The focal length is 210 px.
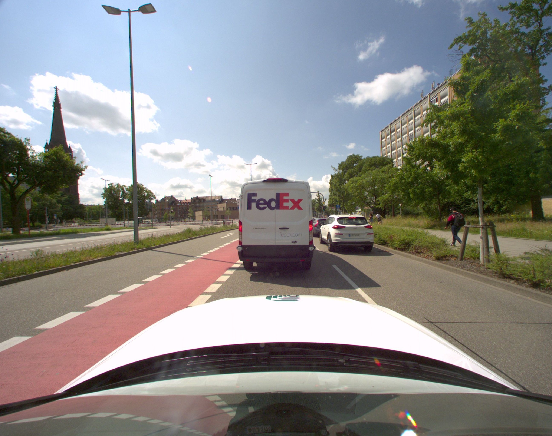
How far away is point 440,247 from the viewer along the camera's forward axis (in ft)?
24.7

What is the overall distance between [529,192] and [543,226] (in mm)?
4343

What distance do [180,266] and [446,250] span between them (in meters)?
8.89

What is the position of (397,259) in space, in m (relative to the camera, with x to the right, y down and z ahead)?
(4.12, 1.48, 7.26)

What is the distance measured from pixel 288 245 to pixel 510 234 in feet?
41.5

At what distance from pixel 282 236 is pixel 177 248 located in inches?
289

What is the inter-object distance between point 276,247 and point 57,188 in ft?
107

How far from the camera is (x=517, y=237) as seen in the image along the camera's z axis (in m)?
9.83

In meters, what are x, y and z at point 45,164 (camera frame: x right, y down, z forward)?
(-25.05, -5.49, 22.02)

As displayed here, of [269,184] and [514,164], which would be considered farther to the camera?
[514,164]

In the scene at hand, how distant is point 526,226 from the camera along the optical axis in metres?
10.6

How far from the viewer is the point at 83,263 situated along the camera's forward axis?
22.2ft

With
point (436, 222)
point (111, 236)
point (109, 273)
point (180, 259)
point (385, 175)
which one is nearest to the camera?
point (109, 273)

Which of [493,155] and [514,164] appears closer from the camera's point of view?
[493,155]

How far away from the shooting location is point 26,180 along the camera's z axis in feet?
70.4

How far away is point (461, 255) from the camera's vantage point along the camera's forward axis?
618 centimetres

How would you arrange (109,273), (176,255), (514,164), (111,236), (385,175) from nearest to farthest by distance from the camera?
(109,273) < (176,255) < (514,164) < (111,236) < (385,175)

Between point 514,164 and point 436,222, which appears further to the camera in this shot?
point 436,222

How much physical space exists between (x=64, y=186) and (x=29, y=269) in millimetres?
27250

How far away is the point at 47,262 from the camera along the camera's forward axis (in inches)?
254

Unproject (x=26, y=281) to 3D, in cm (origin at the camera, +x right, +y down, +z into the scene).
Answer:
(-610, 155, 497)

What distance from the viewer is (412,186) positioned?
16.9 meters

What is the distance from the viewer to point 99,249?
29.5ft
